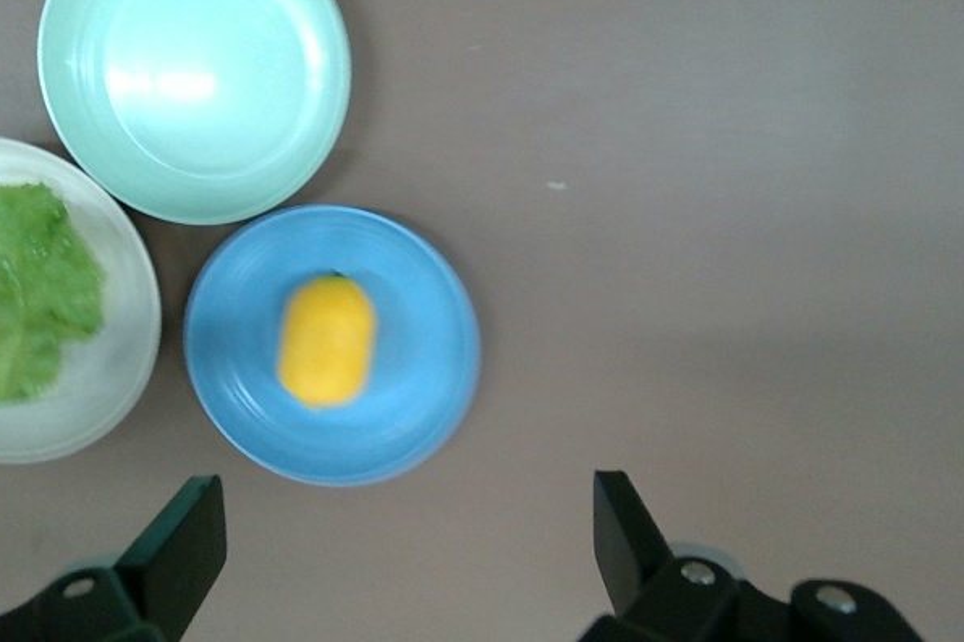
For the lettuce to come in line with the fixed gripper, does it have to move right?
yes

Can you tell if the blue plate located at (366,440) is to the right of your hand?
no

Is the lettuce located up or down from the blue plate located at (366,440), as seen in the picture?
up

